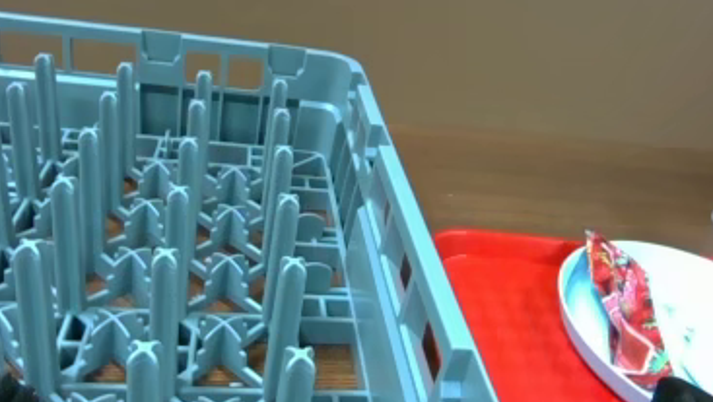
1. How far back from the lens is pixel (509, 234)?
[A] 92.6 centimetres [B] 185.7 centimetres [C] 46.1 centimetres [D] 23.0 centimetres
[C]
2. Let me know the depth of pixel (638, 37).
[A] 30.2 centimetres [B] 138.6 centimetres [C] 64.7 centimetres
[C]
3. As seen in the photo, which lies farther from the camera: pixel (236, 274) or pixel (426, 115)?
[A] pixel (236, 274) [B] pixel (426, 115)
[B]
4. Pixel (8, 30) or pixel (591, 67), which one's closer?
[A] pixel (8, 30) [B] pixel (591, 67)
[A]
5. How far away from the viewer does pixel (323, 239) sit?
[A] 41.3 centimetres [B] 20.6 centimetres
[A]
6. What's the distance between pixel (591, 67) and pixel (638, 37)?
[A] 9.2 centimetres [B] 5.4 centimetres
[B]
